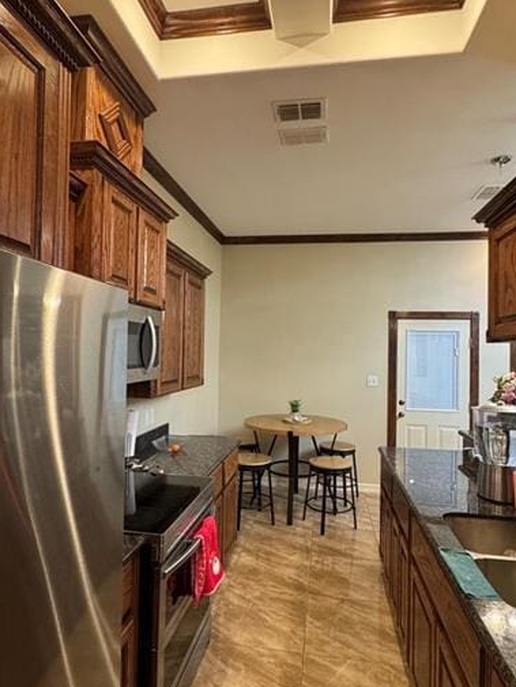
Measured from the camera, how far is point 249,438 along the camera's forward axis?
17.4 ft

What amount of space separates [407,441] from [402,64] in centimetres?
403

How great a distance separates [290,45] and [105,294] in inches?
66.6

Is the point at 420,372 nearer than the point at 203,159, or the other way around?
the point at 203,159

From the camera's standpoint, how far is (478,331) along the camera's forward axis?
4997mm

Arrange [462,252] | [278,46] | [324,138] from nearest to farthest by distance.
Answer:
[278,46] < [324,138] < [462,252]

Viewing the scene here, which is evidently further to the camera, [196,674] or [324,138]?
[324,138]

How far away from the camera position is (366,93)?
2303mm

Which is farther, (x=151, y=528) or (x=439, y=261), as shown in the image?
(x=439, y=261)

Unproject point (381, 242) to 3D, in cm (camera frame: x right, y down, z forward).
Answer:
(148, -120, 517)

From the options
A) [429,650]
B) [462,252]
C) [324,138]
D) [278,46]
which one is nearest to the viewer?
[429,650]

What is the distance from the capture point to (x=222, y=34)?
2142 millimetres

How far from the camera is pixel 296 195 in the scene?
3.94 meters

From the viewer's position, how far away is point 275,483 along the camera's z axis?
17.1ft

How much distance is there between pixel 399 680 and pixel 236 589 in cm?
117

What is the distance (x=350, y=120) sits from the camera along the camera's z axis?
2585 millimetres

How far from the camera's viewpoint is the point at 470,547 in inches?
76.2

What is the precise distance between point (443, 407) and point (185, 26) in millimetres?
4465

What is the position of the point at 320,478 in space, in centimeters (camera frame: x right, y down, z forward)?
(68, 146, 469)

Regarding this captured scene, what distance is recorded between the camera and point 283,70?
212 centimetres

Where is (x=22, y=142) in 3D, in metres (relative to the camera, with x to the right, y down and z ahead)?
(-0.59, -0.51, 1.11)

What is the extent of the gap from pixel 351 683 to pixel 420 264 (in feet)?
13.8

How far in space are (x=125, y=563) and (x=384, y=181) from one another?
10.9ft
